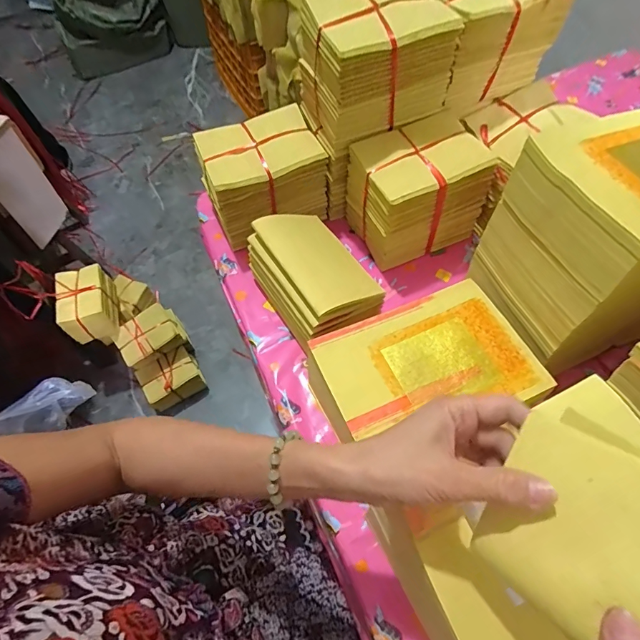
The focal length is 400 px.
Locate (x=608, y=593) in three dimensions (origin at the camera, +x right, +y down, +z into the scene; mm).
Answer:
(148, 141, 208)

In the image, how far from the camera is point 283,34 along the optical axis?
141.0cm

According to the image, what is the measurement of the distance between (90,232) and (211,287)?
0.620 m

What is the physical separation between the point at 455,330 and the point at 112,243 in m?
1.596

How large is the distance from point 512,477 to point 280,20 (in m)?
1.591

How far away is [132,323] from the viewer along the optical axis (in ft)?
3.813

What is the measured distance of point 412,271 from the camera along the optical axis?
23.91 inches

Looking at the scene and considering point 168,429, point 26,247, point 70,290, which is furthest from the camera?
point 26,247

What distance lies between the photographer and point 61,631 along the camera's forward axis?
8.07 inches

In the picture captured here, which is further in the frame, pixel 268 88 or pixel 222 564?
pixel 268 88

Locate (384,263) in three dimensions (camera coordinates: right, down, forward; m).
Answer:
(0.097, -0.084, 0.607)

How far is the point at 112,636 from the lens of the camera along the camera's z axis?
0.225 metres

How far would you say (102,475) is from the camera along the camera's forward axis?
0.315m

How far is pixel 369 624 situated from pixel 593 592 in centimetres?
26.1

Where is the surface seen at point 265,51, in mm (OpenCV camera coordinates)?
(-199, -989, 1487)

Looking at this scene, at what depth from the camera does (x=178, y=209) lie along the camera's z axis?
1.679 meters

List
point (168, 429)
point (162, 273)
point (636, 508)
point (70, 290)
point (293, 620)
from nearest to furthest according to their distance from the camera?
point (636, 508), point (168, 429), point (293, 620), point (70, 290), point (162, 273)

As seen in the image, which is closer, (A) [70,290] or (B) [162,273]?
(A) [70,290]

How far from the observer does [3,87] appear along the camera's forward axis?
1.590 metres

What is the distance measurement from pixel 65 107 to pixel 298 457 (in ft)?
8.033

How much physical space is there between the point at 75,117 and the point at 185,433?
7.319ft

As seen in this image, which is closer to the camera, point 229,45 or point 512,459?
point 512,459

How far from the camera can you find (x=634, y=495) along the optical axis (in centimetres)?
21.5
